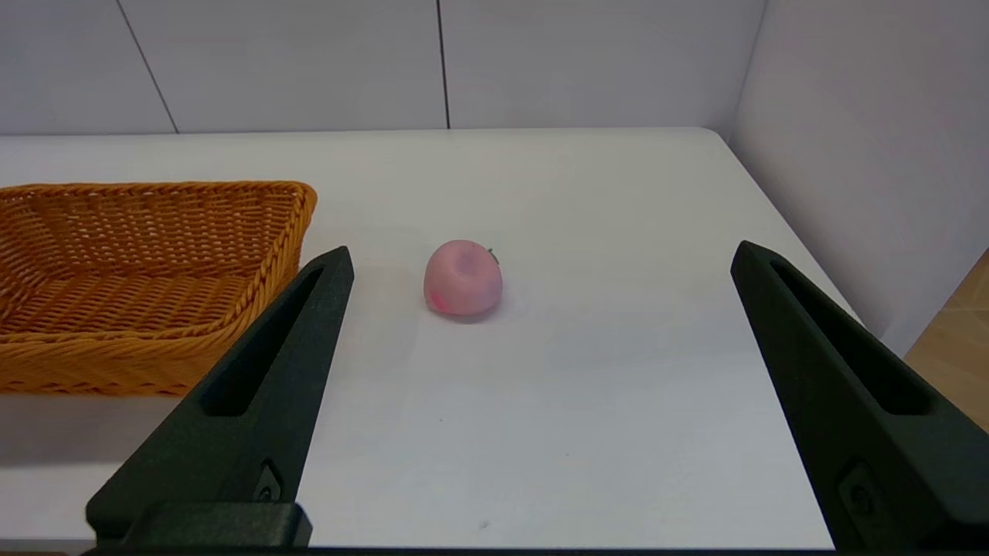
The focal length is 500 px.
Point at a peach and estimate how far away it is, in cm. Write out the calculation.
Position in the image: (461, 284)
Endpoints: (425, 277), (501, 277)
Size in the image = 501 - 425 = 76 px
Actual size: about 5.8 cm
Distance = focal length * actual size / size in the image = 500 * 5.8 / 76 = 38.2 cm
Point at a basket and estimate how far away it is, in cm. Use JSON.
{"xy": [145, 265], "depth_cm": 43.3}
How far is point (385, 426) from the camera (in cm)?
32.0
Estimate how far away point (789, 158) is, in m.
0.530
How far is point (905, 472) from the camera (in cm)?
6.8
